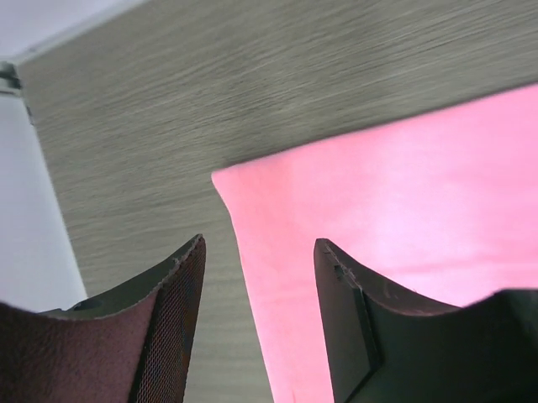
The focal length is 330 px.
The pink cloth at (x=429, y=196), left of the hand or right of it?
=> right
